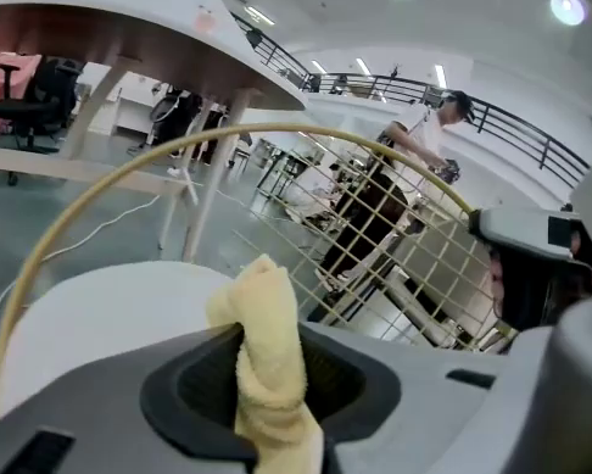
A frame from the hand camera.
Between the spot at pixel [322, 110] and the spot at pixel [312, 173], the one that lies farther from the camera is the spot at pixel [322, 110].
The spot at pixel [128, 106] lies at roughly one hundred seventy-nine centimetres from the camera.
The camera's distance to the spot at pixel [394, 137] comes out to one hundred two centimetres.
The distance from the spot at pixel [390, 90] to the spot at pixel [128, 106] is five hundred fifty-eight centimetres.
